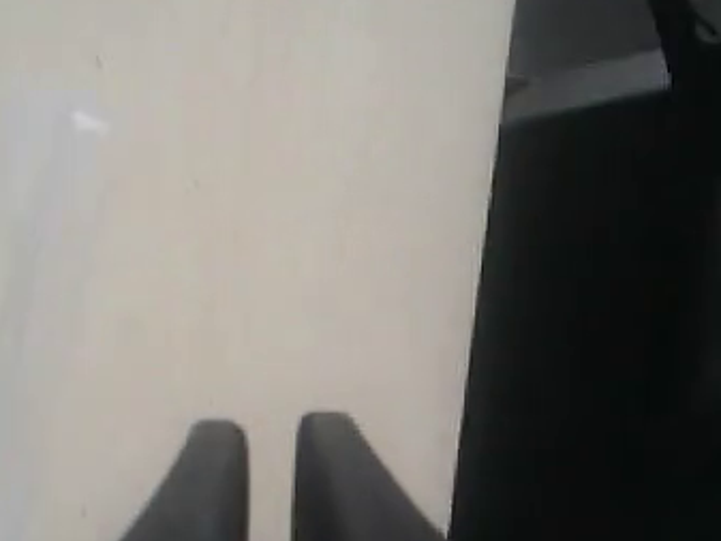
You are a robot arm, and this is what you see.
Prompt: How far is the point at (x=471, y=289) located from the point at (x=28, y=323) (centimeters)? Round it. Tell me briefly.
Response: About 15 centimeters.

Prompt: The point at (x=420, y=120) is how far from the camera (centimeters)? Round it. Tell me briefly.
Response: Its depth is about 36 centimeters.

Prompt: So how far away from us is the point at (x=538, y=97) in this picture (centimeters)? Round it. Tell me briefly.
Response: Its depth is about 37 centimeters.

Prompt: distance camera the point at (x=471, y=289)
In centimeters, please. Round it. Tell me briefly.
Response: Looks like 35 centimeters.

